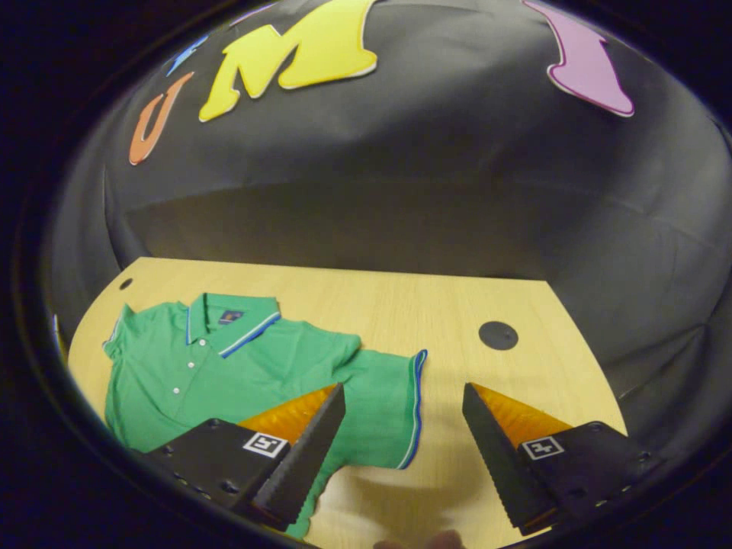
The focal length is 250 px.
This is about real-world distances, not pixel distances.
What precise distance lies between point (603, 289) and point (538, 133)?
31.0 centimetres

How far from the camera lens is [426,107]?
0.699 feet

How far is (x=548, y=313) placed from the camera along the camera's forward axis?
0.29 meters

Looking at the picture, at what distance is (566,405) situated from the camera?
15.4 cm

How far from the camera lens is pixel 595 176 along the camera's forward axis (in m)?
0.20

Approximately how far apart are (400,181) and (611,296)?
0.41 m

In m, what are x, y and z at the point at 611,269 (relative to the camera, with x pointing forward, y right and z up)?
(0.247, 0.398, 0.014)

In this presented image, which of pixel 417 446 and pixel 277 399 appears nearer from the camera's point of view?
pixel 417 446

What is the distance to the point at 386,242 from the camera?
367mm

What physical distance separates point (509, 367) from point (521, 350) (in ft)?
0.12

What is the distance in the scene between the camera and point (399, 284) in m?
0.38

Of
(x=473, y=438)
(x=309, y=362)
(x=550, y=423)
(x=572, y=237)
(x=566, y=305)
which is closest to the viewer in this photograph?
(x=550, y=423)

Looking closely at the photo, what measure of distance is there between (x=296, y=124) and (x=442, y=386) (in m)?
0.39

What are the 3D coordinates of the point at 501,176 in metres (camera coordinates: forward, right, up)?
(0.251, 0.165, 0.144)

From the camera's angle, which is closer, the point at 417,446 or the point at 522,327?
the point at 417,446

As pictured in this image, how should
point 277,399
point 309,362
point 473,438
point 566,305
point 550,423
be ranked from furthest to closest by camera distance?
point 566,305, point 309,362, point 277,399, point 473,438, point 550,423

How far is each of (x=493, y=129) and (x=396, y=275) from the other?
29.4 cm

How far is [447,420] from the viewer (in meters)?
0.18

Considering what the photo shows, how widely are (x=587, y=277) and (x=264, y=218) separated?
55.5 centimetres

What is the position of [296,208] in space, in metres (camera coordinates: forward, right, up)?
(0.343, -0.107, 0.110)

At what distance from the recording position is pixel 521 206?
273mm

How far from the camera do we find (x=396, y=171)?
278 millimetres

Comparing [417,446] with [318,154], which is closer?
[417,446]
